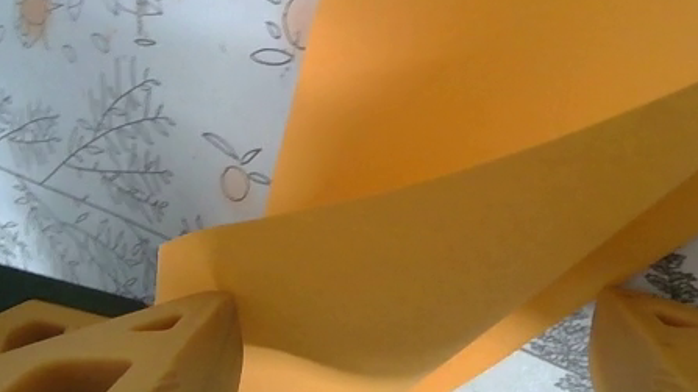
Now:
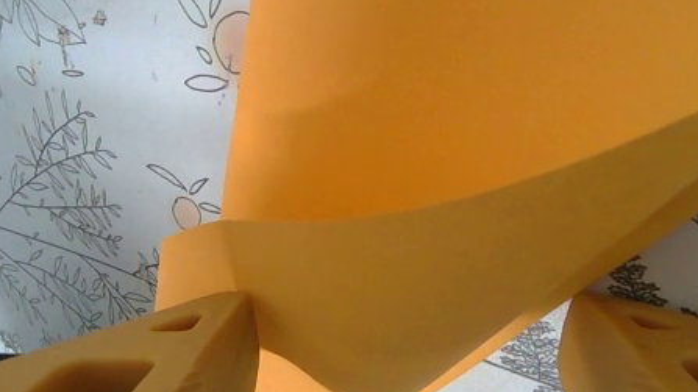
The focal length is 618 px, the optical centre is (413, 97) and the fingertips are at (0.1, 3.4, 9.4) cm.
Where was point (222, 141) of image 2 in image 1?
[280, 113]
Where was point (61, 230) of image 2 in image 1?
[110, 194]
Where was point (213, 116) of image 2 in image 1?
[274, 88]
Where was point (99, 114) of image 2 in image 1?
[164, 82]
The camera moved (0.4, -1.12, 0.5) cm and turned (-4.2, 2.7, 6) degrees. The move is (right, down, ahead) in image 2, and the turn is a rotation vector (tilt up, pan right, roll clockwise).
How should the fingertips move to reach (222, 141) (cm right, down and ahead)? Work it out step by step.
In image 1: (280, 113)
Lens distortion: small
With the camera's turn undone = (280, 113) rotated by (4.2, -2.7, -6) degrees = (249, 83)
Shift in y = 83 − 141 = -58 px
Pixels from centre = 83 − 97 = -14 px
Depth = (focal length × move down − pixels from centre × move ahead) / shift = (618 × (-1.12) − (-14) × 0.5) / (-58) = (-692.16 − (-7)) / (-58) = -685.16 / (-58) = 11.8 cm
Right of the camera = (x − centre x) × depth / focal length = (222 − 413) × 11.8 / 618 = -3.6 cm
Down from the camera = (y − centre y) × depth / focal length = (141 − 97) × 11.8 / 618 = 0.8 cm
Offset = (right, down, depth) − fingertips = (-3.6, 0.8, 11.8) − (0.1, 3.4, 9.4) = (-3.7, -2.6, 2.4) cm
Would closing now pinch that exact spot? no
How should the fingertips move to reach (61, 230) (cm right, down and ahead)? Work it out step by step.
In image 1: (110, 194)
Lens distortion: small
With the camera's turn undone = (110, 194) rotated by (4.2, -2.7, -6) degrees = (86, 183)
Shift in y = 183 − 230 = -47 px
Pixels from centre = 183 − 97 = 86 px
Depth = (focal length × move down − pixels from centre × move ahead) / shift = (618 × (-1.12) − 86 × 0.5) / (-47) = (-692.16 − 43) / (-47) = -735.16 / (-47) = 15.6 cm
Right of the camera = (x − centre x) × depth / focal length = (61 − 413) × 15.6 / 618 = -8.9 cm
Down from the camera = (y − centre y) × depth / focal length = (230 − 97) × 15.6 / 618 = 3.4 cm
Offset = (right, down, depth) − fingertips = (-8.9, 3.4, 15.6) − (0.1, 3.4, 9.4) = (-9.0, 0.0, 6.2) cm
Would closing now pinch that exact spot? no
